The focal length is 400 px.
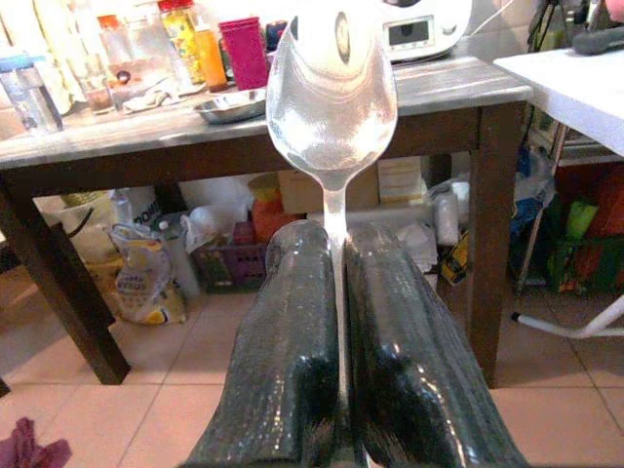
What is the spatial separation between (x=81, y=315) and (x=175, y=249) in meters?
0.373

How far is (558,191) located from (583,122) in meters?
0.579

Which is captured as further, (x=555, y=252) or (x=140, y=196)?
(x=140, y=196)

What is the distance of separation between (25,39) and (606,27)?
5.281 feet

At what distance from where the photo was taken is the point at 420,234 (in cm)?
106.4

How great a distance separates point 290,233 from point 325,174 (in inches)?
1.24

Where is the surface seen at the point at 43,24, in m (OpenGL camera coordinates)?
(-0.850, 0.641, -1.244)

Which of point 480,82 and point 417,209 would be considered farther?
point 417,209

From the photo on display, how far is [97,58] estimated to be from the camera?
51.41 inches

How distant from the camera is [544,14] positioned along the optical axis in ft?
3.180

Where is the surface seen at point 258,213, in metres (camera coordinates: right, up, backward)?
(-0.177, 0.049, -1.318)

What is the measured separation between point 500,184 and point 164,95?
827mm

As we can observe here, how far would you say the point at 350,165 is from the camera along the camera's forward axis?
117 mm

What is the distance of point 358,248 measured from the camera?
0.082 metres

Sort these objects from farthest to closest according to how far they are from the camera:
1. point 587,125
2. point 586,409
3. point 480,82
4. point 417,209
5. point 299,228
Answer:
point 417,209 > point 586,409 > point 480,82 > point 587,125 > point 299,228

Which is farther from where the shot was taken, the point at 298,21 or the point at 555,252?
the point at 555,252

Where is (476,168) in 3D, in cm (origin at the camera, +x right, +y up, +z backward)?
(28.7, 10.3, -68.3)

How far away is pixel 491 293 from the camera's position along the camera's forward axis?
800mm

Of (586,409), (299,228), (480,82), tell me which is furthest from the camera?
(586,409)

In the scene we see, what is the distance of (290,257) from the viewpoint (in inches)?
3.09

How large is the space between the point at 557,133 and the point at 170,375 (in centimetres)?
121.7

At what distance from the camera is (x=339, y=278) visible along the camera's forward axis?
0.284 feet

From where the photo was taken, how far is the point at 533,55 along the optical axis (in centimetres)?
81.4
